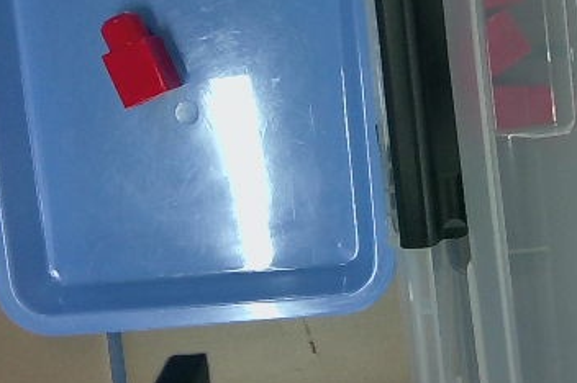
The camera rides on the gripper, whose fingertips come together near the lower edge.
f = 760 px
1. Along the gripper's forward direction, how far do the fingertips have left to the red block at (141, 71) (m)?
roughly 0.33m
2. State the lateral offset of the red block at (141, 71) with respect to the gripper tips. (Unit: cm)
left by 16cm
